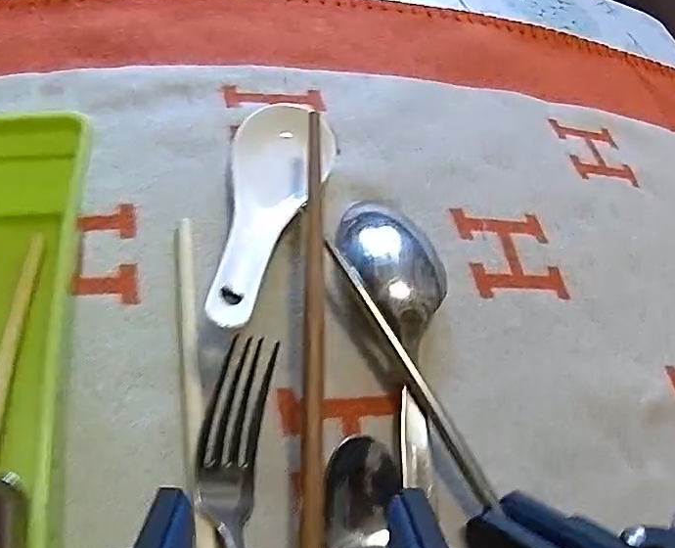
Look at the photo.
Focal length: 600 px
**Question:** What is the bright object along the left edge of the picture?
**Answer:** It is a lime green tray.

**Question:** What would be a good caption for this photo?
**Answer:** Assorted spoons, chopsticks and a fork lie on a cloth patterned with the letter H.

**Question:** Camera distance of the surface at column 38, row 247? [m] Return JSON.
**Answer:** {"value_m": 0.197}

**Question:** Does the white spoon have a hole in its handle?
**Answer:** Yes, near the end.

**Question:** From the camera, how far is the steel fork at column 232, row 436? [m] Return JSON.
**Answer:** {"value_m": 0.176}

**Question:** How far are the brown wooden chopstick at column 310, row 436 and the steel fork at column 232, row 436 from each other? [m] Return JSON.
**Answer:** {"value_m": 0.025}

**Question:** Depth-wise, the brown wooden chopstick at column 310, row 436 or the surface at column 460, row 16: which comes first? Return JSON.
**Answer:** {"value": "brown wooden chopstick at column 310, row 436"}

